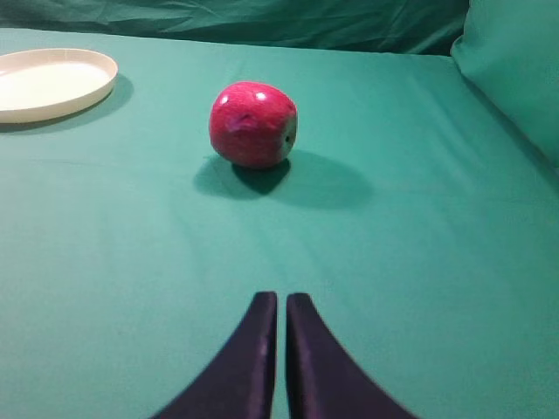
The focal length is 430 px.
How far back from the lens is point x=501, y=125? 19.3in
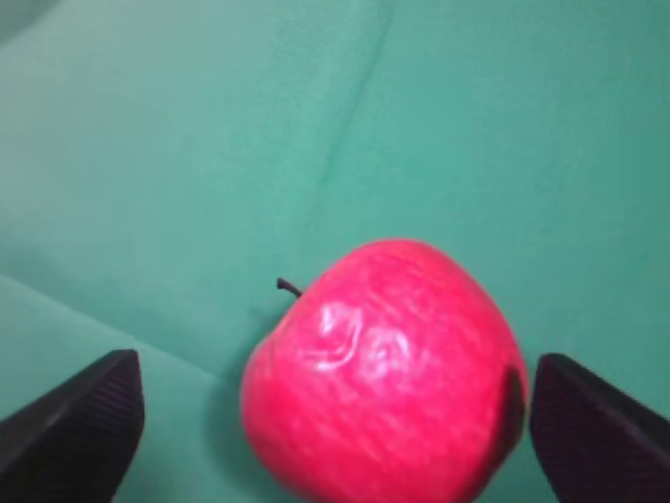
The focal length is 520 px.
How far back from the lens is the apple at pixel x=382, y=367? 4.7in
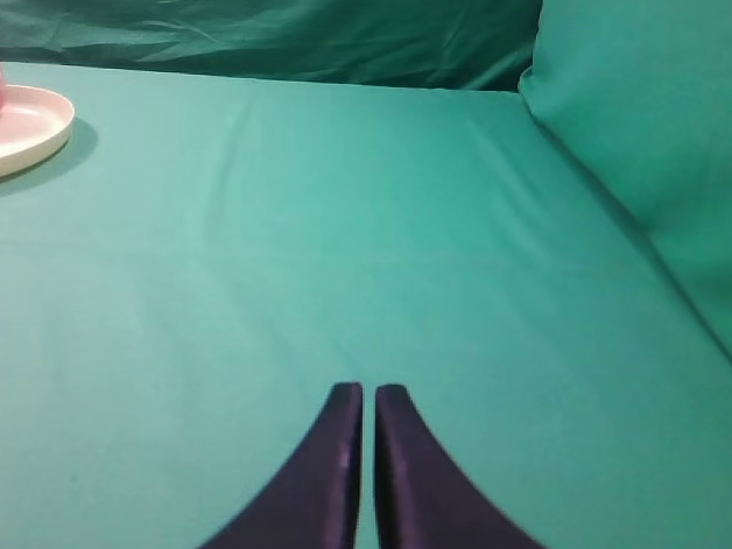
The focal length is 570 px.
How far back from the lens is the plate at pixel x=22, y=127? 21.0in
